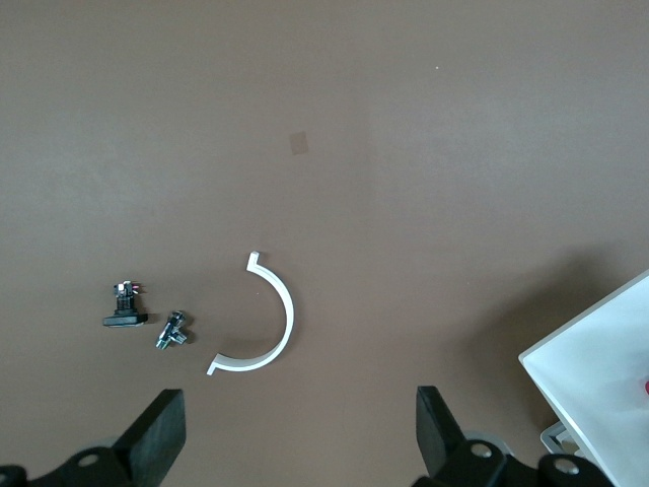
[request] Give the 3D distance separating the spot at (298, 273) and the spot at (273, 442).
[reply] 27.2 cm
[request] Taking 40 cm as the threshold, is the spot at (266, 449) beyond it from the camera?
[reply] yes
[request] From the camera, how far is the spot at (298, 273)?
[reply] 57.6 cm
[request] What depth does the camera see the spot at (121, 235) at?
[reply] 57.9 cm
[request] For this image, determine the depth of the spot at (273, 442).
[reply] 61.0 cm
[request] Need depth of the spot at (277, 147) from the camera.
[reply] 55.5 cm
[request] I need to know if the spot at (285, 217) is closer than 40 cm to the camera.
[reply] no
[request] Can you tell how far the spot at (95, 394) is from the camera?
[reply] 61.0 cm
